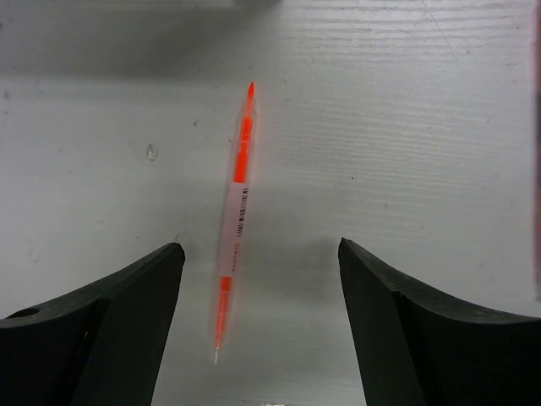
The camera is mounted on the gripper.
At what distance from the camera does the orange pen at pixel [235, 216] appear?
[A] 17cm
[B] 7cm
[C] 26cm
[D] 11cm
[A]
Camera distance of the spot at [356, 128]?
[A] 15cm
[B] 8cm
[A]
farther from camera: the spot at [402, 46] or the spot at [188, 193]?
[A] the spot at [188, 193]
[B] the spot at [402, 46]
[A]
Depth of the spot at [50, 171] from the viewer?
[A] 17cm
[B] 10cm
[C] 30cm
[A]
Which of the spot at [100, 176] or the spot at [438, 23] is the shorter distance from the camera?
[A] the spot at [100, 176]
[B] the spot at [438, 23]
[B]
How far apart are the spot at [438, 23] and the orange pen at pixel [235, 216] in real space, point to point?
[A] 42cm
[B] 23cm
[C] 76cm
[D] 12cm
[D]
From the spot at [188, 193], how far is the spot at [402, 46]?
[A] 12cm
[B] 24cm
[A]
